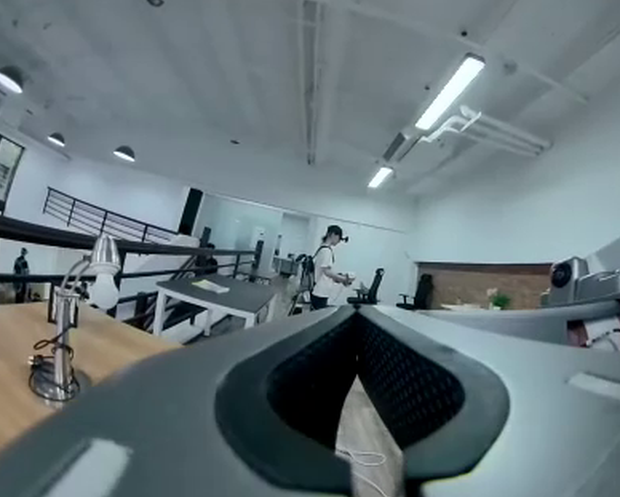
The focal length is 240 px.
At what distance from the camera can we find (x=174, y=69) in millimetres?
3128

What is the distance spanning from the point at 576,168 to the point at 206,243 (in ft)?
21.66

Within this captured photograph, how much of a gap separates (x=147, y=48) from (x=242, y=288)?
3.83 meters

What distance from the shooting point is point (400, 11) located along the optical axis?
1.40 m

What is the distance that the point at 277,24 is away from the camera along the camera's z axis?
2009 mm

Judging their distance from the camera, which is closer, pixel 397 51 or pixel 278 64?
pixel 397 51

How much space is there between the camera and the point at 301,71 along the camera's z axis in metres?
2.50

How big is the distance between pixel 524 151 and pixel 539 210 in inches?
29.57

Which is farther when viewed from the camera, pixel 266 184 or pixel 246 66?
pixel 266 184

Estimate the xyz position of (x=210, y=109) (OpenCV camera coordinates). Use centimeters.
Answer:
(-213.8, -268.4, 428.6)

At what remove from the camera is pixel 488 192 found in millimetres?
3090

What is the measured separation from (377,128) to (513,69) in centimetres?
254.4

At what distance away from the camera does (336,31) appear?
178.7 cm

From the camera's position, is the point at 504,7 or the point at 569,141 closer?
the point at 504,7

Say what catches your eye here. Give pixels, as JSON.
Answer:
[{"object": "lamp", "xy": [61, 336]}]

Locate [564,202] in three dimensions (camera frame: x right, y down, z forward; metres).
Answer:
(2.655, -0.322, 1.674)

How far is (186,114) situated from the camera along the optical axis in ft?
15.19

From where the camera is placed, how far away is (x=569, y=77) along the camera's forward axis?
1132 millimetres
